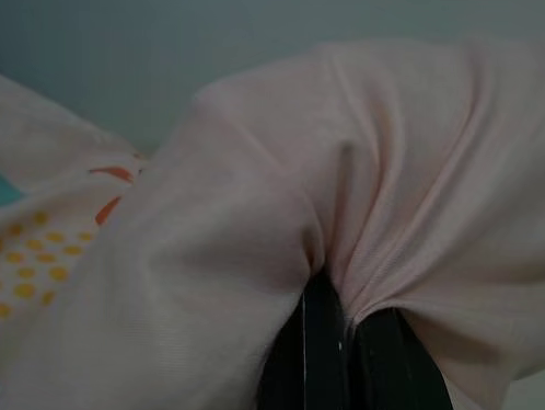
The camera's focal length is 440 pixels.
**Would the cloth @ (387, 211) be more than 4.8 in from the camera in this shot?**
No.

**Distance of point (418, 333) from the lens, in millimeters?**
92

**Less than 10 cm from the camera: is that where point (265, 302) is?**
Yes.

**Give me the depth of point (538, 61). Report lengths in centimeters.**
13.4

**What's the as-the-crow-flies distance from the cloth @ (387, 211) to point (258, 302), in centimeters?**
3.5

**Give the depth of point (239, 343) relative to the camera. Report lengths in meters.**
0.075

